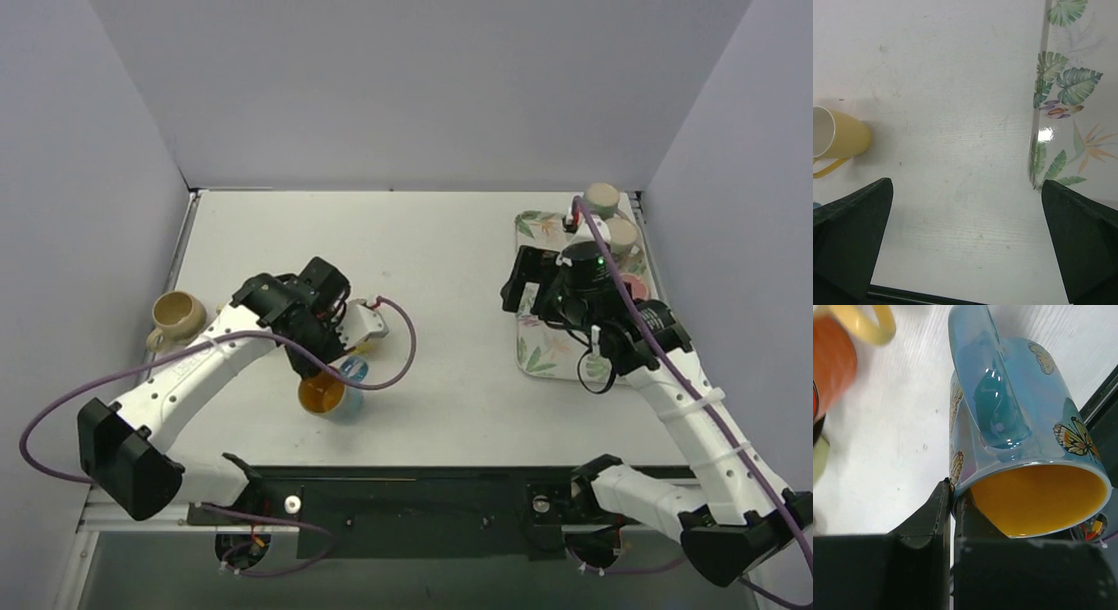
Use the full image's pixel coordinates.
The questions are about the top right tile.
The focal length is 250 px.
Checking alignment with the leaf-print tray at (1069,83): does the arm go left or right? The answer is right.
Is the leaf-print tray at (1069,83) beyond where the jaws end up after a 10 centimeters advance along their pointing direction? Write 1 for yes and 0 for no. 1
